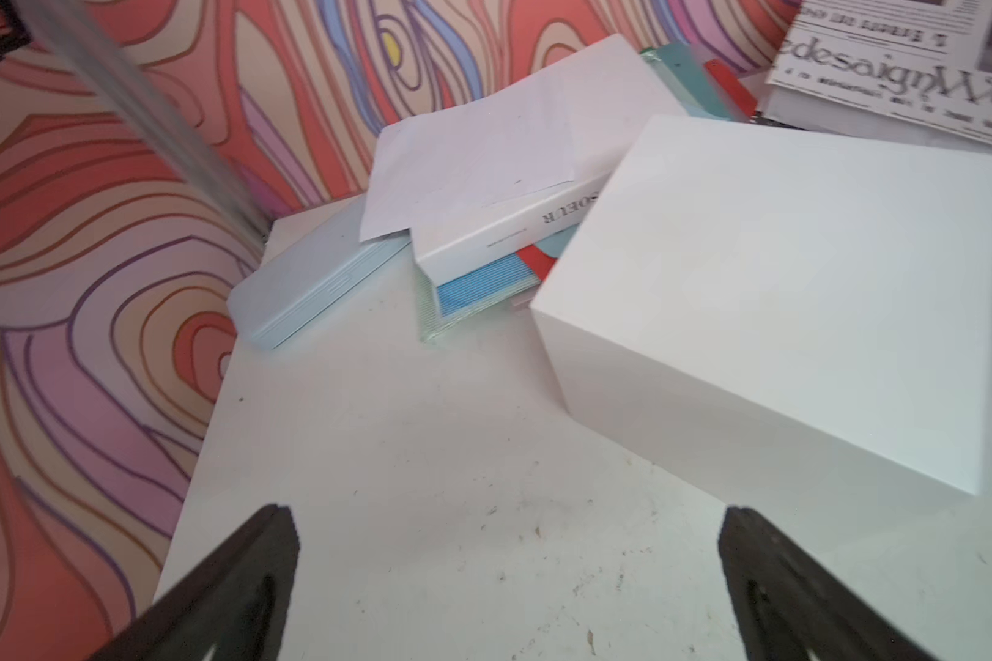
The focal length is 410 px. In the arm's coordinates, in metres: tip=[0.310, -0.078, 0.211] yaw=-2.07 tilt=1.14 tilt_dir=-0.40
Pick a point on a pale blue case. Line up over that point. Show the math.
Pale blue case: at (319, 282)
Spot straight below the gripper: (598, 599)
Error right in the picture ≈ -0.250 m
Error up in the picture ≈ 0.250 m
Picture right, in the arm's axes = (cos(yaw), sin(yaw)) = (cos(-2.07), sin(-2.07)) = (-0.479, -0.878)
Picture up, in the arm's axes = (-sin(yaw), cos(yaw)) = (0.878, -0.479)
Move = error right × picture right + error up × picture up = -0.250 × (-0.479, -0.878) + 0.250 × (0.878, -0.479) = (0.339, 0.100) m
Target = tip + move = (0.310, -0.078) + (0.339, 0.100) = (0.649, 0.022) m
Length of the move = √(0.339² + 0.100²) = 0.353 m
Lined up to begin with (within 0.02 m)? 0.353 ≥ 0.02, so no
